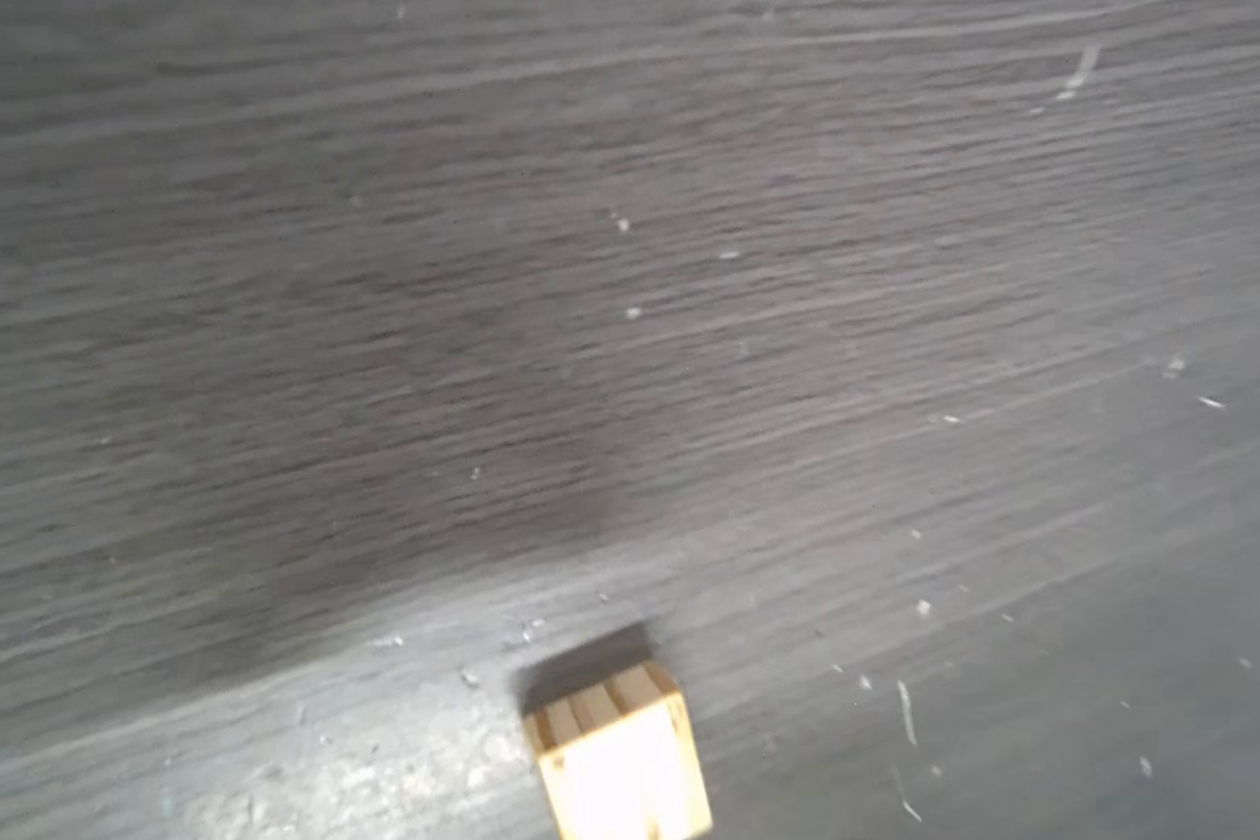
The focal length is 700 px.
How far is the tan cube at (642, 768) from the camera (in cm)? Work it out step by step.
Physical span ≈ 2.8 cm
Endpoints: (549, 799), (695, 751)
Span in pixels = √((695 − 549)² + (799 − 751)²) = 154 px
Depth = focal length × physical span ÷ span in pixels = 700 × 2.8 ÷ 154 = 12.7 cm
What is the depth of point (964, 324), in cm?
14.8
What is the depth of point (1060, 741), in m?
0.185
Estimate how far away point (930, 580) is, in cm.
16.0
